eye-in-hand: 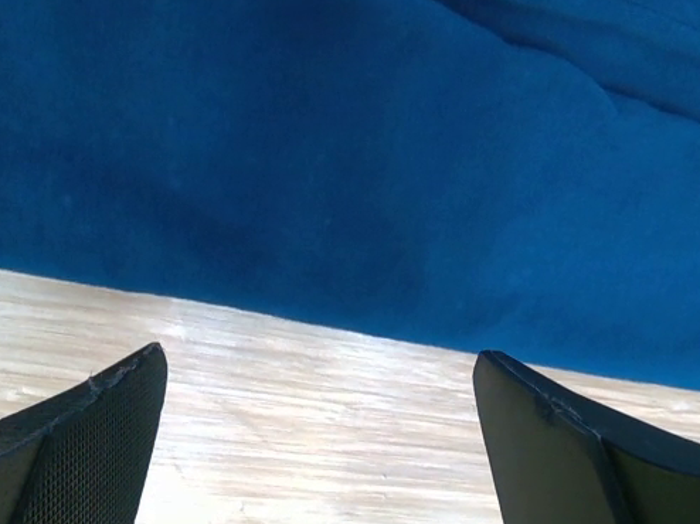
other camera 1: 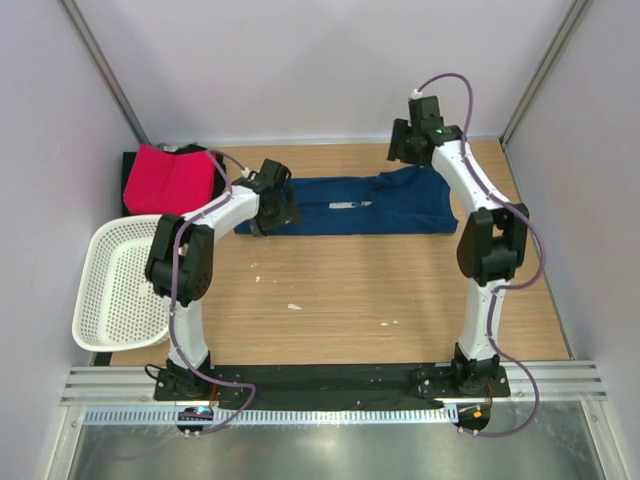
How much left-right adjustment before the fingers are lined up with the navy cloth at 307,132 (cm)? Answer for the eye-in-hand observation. To be in line with the navy cloth at 307,132, the fingertips should slide 0.4 cm to the left.
